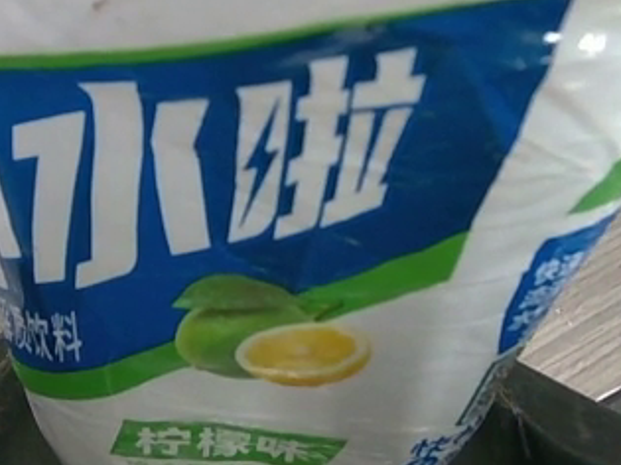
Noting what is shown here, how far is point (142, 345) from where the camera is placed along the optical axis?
77mm

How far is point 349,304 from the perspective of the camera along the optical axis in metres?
0.072

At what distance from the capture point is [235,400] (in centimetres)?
8.4

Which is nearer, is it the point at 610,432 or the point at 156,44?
the point at 156,44

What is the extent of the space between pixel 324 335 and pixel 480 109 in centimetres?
2.8

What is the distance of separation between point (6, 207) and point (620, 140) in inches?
1.99

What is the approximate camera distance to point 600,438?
8.2cm

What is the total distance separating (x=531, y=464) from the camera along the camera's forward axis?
0.082m

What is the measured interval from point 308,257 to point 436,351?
0.061ft

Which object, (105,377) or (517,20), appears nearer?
(517,20)

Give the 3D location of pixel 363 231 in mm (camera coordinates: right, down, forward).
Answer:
(4, 0, 66)

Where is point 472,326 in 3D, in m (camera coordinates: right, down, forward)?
(0.015, 0.009, 0.075)

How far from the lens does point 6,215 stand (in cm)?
6.6

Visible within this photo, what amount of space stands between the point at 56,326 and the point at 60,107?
1.01 inches

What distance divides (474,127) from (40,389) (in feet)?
0.184

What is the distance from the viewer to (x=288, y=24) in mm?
54

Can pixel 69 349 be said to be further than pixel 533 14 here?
Yes

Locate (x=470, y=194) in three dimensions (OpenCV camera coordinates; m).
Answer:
(0.013, -0.003, 0.064)

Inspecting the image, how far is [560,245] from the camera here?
0.227 feet

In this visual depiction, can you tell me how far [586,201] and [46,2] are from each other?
46 mm

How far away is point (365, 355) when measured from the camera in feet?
0.256
